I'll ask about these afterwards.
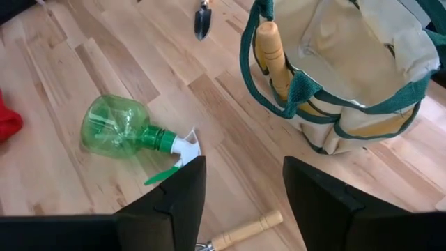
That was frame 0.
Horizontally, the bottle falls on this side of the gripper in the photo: left
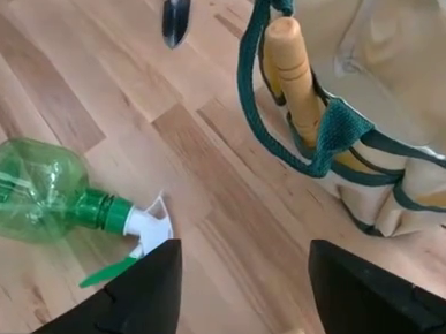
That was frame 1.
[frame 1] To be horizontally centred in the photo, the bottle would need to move right.
